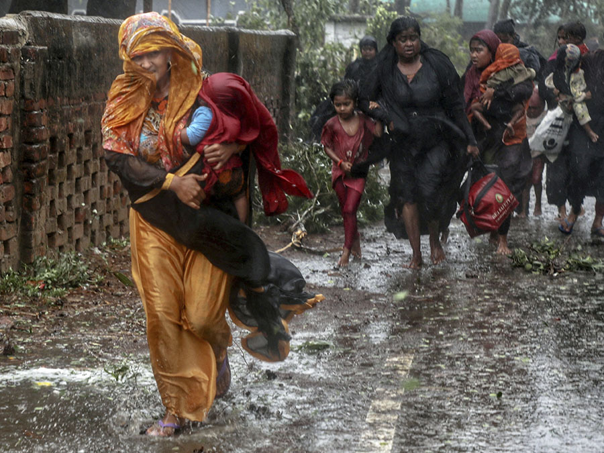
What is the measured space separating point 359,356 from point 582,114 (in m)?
4.92

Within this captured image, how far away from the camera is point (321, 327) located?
22.1 feet

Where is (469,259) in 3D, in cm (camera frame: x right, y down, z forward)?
(145, 28, 907)

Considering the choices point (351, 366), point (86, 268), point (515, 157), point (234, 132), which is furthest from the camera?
point (515, 157)

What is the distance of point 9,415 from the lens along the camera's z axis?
4.80m

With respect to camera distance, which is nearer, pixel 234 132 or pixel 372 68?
pixel 234 132

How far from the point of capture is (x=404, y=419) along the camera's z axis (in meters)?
4.81

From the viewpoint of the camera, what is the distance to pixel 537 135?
10343mm

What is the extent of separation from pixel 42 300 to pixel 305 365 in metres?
2.18

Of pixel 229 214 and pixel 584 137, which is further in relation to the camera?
pixel 584 137

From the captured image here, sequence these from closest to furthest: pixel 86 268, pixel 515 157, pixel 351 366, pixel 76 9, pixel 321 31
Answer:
1. pixel 351 366
2. pixel 86 268
3. pixel 515 157
4. pixel 321 31
5. pixel 76 9

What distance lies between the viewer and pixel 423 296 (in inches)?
300

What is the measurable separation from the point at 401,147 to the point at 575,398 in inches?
155

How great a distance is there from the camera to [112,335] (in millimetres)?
6387

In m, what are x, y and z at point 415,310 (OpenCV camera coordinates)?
(0.78, 0.58, 7.21)

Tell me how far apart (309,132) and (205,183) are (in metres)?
10.6

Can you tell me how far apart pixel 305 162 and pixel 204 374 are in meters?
6.64

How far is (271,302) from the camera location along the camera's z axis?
193 inches

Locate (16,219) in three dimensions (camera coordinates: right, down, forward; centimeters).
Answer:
(-198, -5, 729)

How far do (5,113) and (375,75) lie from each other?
119 inches

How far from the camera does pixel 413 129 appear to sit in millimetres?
8497

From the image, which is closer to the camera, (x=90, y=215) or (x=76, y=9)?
(x=90, y=215)

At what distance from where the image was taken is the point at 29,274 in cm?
738
